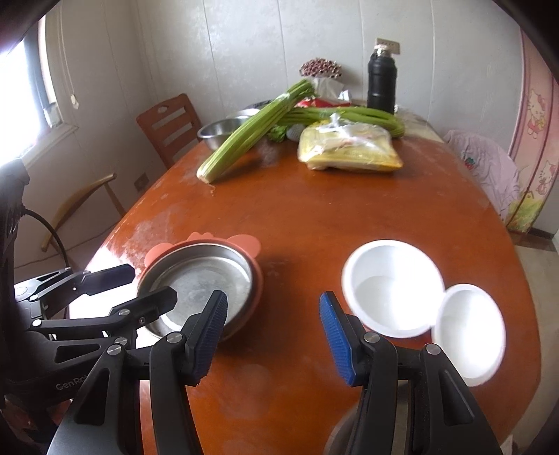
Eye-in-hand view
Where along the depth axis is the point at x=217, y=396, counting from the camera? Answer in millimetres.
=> 169 millimetres
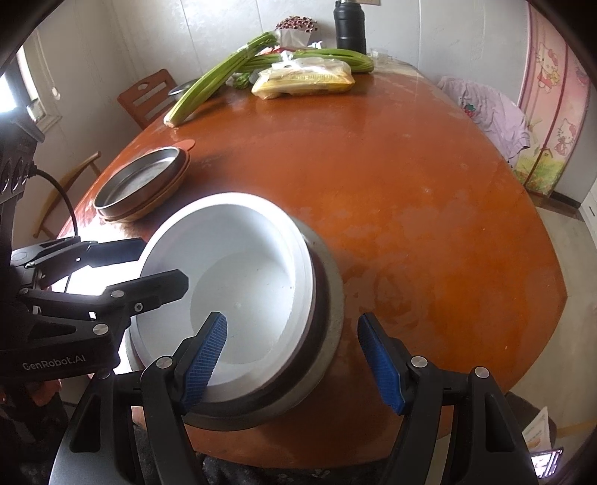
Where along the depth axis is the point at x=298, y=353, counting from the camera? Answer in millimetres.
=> 99 millimetres
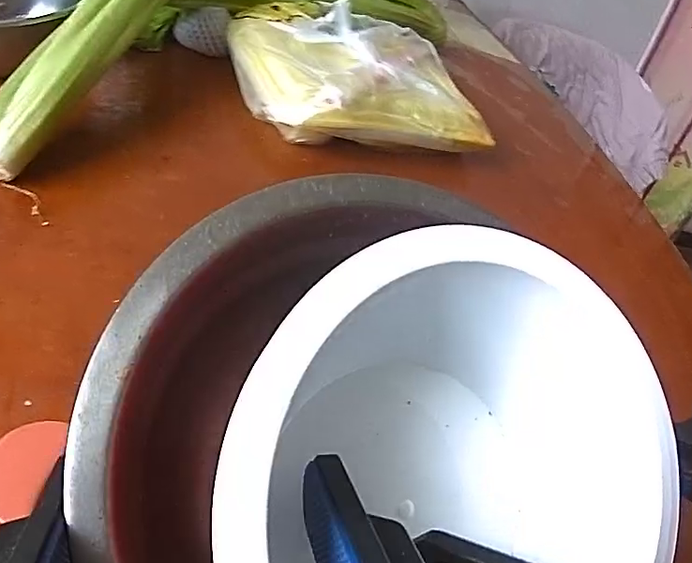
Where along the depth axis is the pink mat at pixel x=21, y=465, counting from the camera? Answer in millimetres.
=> 173 millimetres
